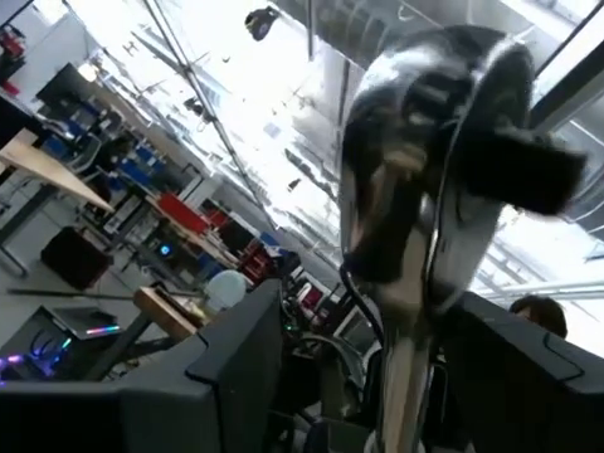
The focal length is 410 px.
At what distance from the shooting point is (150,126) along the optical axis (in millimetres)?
4767

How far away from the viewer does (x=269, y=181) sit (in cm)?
478.2

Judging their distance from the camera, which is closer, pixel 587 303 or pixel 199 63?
pixel 587 303

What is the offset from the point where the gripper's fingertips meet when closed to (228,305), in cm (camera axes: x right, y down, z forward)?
(-42.8, 42.3, 221.0)

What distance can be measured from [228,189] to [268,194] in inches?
20.05

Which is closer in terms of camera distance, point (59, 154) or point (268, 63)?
point (268, 63)

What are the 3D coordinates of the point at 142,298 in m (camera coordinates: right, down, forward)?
(-0.689, 0.315, 1.805)

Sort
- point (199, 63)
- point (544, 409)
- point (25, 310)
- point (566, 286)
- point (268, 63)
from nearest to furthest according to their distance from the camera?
point (544, 409) < point (25, 310) < point (566, 286) < point (268, 63) < point (199, 63)

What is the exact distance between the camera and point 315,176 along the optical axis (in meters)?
4.624

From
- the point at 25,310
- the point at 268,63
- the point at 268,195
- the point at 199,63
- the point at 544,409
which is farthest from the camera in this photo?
the point at 268,195

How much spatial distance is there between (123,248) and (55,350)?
122.33 inches

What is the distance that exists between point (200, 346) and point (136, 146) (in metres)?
5.079

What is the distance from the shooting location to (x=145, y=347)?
2.131 m

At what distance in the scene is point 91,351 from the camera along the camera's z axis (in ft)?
6.381

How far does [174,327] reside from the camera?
177.4 cm

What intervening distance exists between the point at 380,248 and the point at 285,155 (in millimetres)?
4646

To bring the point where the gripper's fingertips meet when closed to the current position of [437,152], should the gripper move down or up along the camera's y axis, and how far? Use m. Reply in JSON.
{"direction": "up", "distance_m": 0.032}

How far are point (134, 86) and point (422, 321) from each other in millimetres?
5146

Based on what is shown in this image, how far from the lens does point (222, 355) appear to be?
0.066m

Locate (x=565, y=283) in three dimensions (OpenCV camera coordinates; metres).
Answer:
(2.259, 0.491, 3.339)

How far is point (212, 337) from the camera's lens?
0.240 feet

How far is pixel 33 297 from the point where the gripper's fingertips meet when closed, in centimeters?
368.6

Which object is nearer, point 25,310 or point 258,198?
point 25,310

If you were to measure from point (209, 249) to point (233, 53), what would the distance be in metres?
2.080

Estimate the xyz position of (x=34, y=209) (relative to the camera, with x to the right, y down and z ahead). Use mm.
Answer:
(-2308, -146, 3639)

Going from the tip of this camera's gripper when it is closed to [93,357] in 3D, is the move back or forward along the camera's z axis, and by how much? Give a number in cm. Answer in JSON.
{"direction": "forward", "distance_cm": 186.7}

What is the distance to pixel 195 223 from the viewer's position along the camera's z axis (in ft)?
15.216
